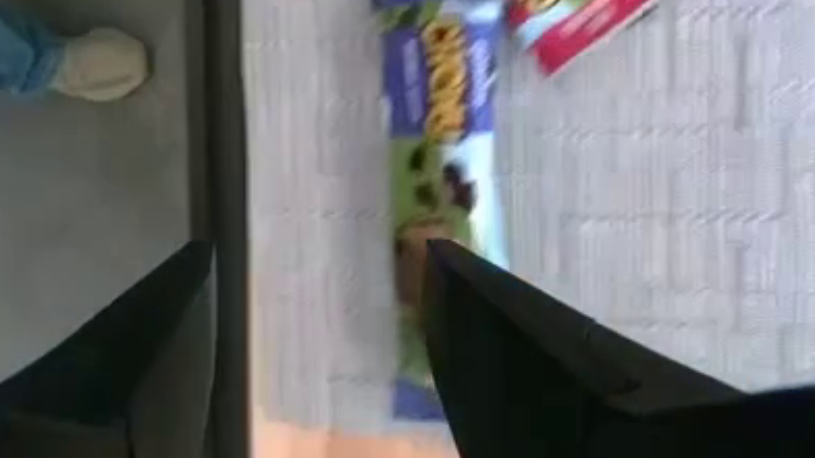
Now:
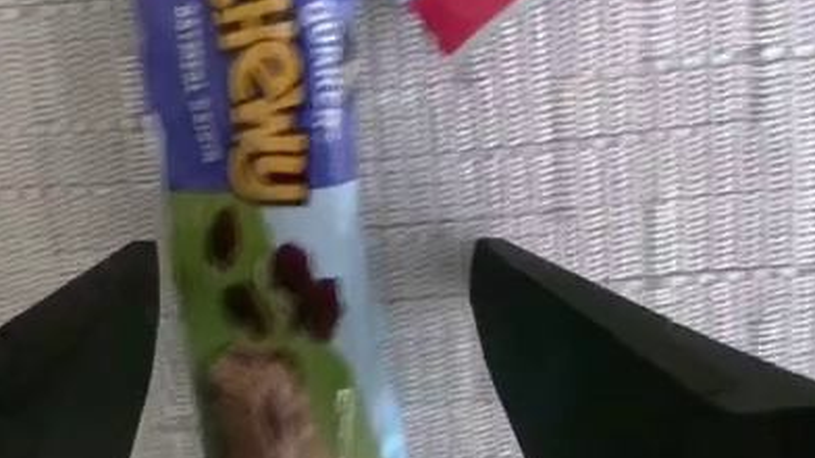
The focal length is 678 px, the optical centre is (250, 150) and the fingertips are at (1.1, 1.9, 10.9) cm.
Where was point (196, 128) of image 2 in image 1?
[409, 104]
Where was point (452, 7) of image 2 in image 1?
[552, 50]
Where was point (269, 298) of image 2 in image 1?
[440, 190]
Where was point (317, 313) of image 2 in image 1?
[464, 198]
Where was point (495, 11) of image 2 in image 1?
[575, 54]
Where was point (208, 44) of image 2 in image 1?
[420, 63]
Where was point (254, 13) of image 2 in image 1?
[444, 48]
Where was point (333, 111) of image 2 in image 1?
[481, 96]
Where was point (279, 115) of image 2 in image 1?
[453, 97]
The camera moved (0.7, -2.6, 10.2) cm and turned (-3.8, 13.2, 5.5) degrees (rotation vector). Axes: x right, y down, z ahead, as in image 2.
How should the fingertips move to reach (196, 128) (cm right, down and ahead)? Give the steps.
Match in image 1: (409, 104)
Lens distortion: small
With the camera's turn undone = (409, 104) rotated by (3.8, -13.2, -5.5) degrees = (244, 53)
Parallax in y = 53 - 128 = -75 px
Pixels from centre = 53 - 150 = -97 px
Depth = (focal length * move down - pixels from centre * move ahead) / parallax = (678 * (-2.6) - (-97) * 10.2) / (-75) = (-1762.8 - (-989.4)) / (-75) = -773.4 / (-75) = 10.3 cm
Right of the camera = (x - centre x) * depth / focal length = (196 - 250) * 10.3 / 678 = -0.8 cm
Down from the camera = (y - centre y) * depth / focal length = (128 - 150) * 10.3 / 678 = -0.3 cm
Offset = (right, down, depth) - fingertips = (-0.8, -0.3, 10.3) - (1.1, 1.9, 10.9) = (-1.9, -2.2, -0.6) cm
If I closed now, would that point be between the fingertips? no
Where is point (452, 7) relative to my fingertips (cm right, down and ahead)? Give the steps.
Match in image 1: (552, 50)
Lens distortion: too large to triangulate
Estimated depth ~ 9.4 cm
Right of the camera = (x - centre x) * depth / focal length = (452 - 250) * 9.4 / 678 = 2.8 cm
Down from the camera = (y - centre y) * depth / focal length = (7 - 150) * 9.4 / 678 = -2.0 cm
Offset = (right, down, depth) - fingertips = (2.8, -2.0, 9.4) - (1.1, 1.9, 10.9) = (1.7, -3.9, -1.5) cm
If I closed now, would that point be between the fingertips? no
